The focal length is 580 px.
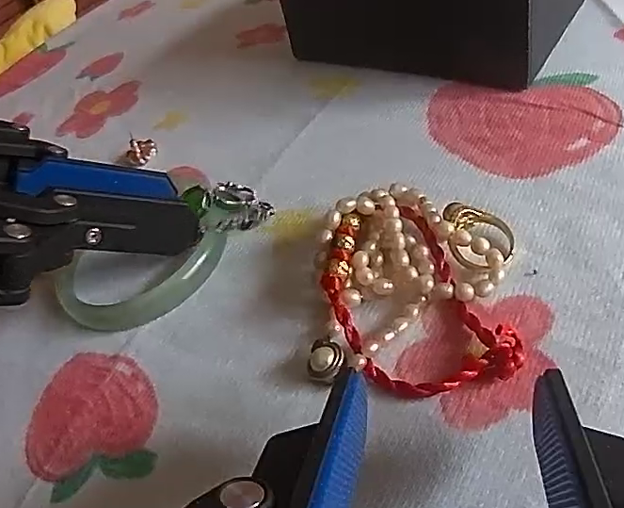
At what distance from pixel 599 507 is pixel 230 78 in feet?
0.898

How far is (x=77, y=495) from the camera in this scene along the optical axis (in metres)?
0.146

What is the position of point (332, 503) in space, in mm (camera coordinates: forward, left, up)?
(87, -2, -40)

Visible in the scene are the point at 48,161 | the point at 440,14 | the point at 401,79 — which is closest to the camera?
the point at 48,161

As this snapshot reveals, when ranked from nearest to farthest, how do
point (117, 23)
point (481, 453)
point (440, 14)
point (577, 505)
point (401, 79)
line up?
point (577, 505) < point (481, 453) < point (440, 14) < point (401, 79) < point (117, 23)

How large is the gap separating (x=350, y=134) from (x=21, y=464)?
173 mm

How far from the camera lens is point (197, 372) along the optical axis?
16.6cm

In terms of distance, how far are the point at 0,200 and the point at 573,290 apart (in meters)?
0.161

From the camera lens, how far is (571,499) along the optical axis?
7.7 centimetres

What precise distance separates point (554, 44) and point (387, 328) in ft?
0.581

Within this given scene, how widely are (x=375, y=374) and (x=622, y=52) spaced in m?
0.205

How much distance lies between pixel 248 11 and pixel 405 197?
0.242 m

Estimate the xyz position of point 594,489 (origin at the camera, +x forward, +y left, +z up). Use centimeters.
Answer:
(7.2, -3.9, -3.5)

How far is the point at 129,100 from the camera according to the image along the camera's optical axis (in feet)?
1.012

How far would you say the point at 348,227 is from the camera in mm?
176

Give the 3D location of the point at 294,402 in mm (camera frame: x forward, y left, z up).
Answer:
(152, 6, -39)

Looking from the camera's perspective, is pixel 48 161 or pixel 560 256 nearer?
pixel 560 256

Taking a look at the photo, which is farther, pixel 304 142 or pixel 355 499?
pixel 304 142

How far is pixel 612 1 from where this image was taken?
28.2 cm

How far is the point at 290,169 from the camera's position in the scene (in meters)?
0.224

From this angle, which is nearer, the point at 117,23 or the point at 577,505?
the point at 577,505

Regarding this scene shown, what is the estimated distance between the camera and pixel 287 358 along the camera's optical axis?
0.533 ft

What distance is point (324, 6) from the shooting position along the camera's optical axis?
0.842 feet
